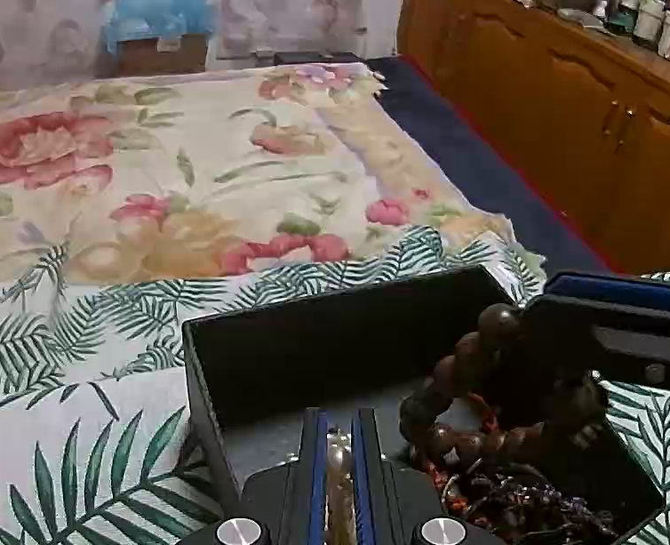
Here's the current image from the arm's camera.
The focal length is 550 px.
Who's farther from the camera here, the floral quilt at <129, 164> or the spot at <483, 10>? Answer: The spot at <483, 10>.
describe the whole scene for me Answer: An open black box holding beaded strands sits on leaf-print fabric, with gripper jaws reaching in from the bottom and a dark device at the right. Cream fabric with pink and red flowers spreads out behind it. Brown wooden cabinets with bottles and jars on top run along the right side of the room.
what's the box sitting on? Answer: It's on white fabric with a green leaf print.
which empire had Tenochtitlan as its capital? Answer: The Aztec Empire
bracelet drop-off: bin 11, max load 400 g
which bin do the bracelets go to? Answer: They go to bin 11.
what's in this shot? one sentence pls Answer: A black gripper is working over an open black box of beaded jewelry, with another dark gripper-like device near a brown bead bracelet on the right.
